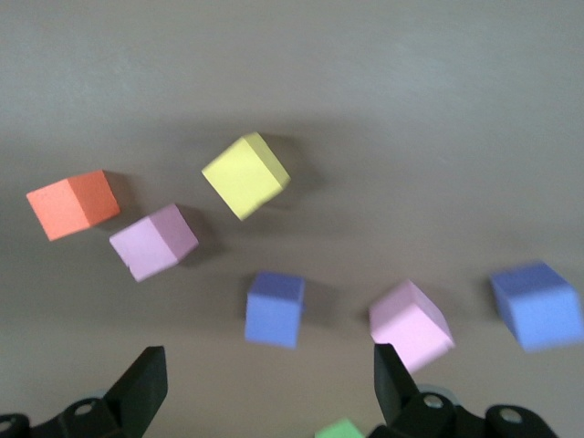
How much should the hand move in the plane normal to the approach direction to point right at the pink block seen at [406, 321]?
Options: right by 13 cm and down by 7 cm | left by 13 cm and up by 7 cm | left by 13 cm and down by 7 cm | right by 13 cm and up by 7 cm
right by 13 cm and down by 7 cm
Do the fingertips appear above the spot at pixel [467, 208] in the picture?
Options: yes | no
no
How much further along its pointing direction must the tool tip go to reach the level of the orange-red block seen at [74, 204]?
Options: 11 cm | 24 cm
24 cm
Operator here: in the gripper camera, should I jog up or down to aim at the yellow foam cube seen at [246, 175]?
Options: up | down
up
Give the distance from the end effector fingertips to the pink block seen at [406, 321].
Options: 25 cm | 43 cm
25 cm
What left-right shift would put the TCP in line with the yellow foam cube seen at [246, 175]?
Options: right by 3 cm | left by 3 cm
left by 3 cm
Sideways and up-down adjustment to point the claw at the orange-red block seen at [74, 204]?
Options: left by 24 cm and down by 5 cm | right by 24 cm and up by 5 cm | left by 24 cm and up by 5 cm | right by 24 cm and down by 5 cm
left by 24 cm and up by 5 cm
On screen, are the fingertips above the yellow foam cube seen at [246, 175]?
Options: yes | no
no
